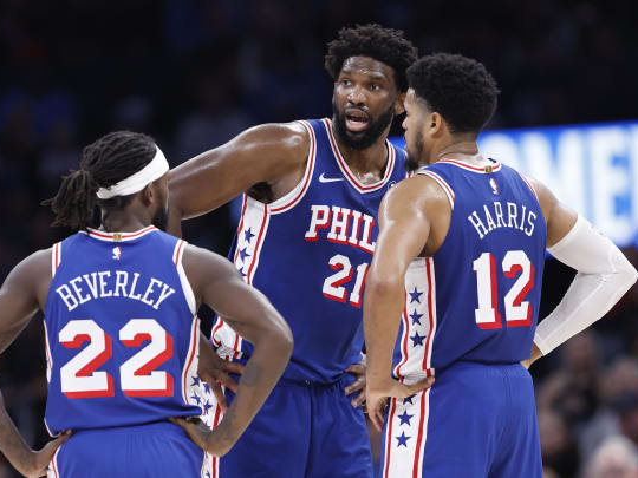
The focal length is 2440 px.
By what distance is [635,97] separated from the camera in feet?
67.6

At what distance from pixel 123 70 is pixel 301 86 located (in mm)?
2254

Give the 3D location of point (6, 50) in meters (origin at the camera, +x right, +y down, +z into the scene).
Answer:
(-3.20, -1.93, 24.97)

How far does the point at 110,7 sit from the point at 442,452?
16.9 meters

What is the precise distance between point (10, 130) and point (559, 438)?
361 inches

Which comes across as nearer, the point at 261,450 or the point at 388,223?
the point at 388,223

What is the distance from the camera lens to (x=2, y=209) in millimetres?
23395

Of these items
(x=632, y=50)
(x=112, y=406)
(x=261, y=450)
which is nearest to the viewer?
(x=112, y=406)

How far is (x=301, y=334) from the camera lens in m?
10.5

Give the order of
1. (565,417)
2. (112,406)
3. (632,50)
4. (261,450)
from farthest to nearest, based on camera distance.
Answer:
(632,50) > (565,417) > (261,450) > (112,406)

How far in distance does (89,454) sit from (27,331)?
41.2 feet

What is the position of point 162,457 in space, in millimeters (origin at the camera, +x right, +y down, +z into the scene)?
(-526, 734, 8204)

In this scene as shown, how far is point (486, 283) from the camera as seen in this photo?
9.04 metres

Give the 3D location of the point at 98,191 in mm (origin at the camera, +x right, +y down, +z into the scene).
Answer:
(-774, -166, 8579)

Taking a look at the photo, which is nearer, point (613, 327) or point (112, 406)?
point (112, 406)

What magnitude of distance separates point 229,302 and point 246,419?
0.56 m

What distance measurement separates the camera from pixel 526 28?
22607mm

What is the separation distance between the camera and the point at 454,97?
930 centimetres

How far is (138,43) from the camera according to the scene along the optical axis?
24.5 meters

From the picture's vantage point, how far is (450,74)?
30.6 feet

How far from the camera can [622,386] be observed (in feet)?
55.2

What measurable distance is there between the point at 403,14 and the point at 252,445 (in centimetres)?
1331

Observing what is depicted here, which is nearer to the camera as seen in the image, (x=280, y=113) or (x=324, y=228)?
(x=324, y=228)
